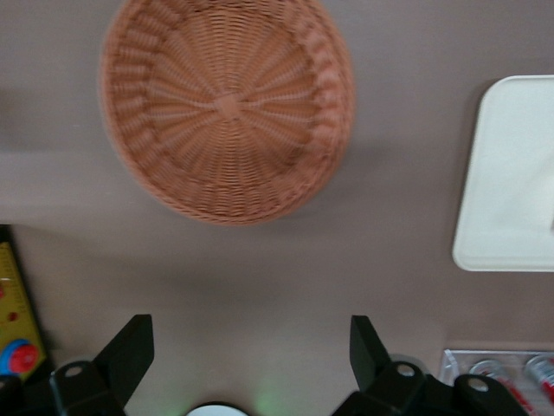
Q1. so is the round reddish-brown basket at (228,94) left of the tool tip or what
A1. Yes.

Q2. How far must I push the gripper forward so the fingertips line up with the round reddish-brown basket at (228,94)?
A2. Roughly 28.8 centimeters.

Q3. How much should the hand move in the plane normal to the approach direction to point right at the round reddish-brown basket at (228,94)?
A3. 5.1 centimeters to the left and 15.5 centimeters up.

